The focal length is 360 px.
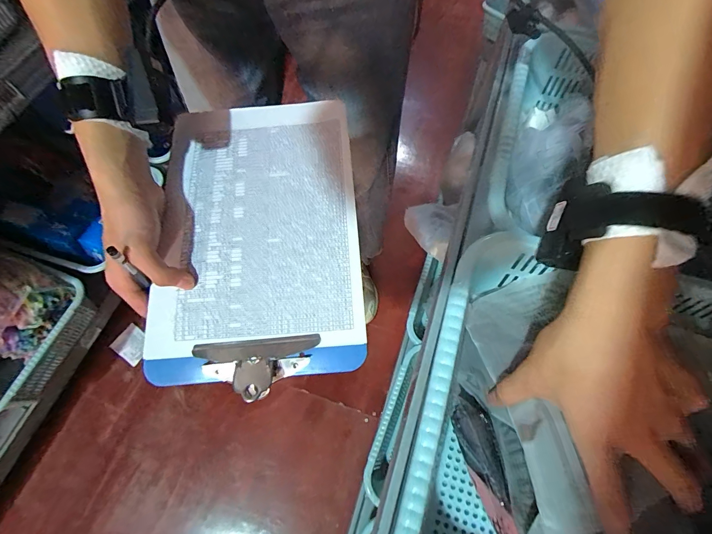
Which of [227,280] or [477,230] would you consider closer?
[227,280]

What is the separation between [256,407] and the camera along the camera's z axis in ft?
3.140

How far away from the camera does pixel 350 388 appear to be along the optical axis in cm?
94.6

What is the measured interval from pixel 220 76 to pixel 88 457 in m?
0.905

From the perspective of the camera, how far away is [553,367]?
24.7 centimetres

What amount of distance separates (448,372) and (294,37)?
0.479 m

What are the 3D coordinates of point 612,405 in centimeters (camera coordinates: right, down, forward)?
(16.6, 9.0, 23.1)

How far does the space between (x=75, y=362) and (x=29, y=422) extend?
135 millimetres

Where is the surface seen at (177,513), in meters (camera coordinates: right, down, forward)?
(-0.402, 0.554, 0.801)

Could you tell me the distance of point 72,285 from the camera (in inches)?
30.22

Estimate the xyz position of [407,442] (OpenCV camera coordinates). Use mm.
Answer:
(52, 177, 358)

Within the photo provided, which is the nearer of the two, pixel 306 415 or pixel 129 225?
pixel 129 225

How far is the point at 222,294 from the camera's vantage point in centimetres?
35.7

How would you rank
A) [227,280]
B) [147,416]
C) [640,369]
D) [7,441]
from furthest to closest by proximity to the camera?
[147,416]
[7,441]
[227,280]
[640,369]

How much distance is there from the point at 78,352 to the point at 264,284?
0.735 m

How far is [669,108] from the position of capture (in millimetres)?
200

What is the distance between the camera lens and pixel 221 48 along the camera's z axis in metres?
0.508

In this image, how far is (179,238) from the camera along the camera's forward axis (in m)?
0.375

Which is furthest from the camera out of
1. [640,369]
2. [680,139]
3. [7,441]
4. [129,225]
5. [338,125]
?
[7,441]

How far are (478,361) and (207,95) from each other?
551 mm

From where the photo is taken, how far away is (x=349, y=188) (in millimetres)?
394

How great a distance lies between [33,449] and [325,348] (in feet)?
2.717
